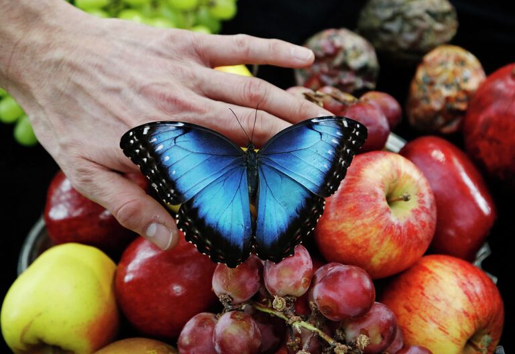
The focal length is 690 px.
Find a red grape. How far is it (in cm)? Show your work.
Pixel: (343, 291)
Endpoints: (312, 294), (375, 289)
Apparent span = √((375 − 312)² + (294 − 289)²) = 63 px
Real span ≈ 2.7 cm
Depth = focal length × real span ÷ apparent span = 690 × 2.7 ÷ 63 = 29.6 cm
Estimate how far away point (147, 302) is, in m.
0.356
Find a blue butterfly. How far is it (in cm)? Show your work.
Pixel: (245, 181)
Endpoints: (152, 183), (341, 179)
Apparent span = √((341 − 152)² + (183 − 179)²) = 189 px
Real span ≈ 8.4 cm
Depth = focal length × real span ÷ apparent span = 690 × 8.4 ÷ 189 = 30.7 cm
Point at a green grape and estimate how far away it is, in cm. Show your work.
Pixel: (25, 132)
Endpoints: (20, 118), (29, 145)
Apparent span = √((29 − 20)² + (145 − 118)²) = 28 px
Real span ≈ 2.2 cm
Depth = focal length × real span ÷ apparent span = 690 × 2.2 ÷ 28 = 54.2 cm
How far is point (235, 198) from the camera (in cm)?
30.4
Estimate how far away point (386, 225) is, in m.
0.337
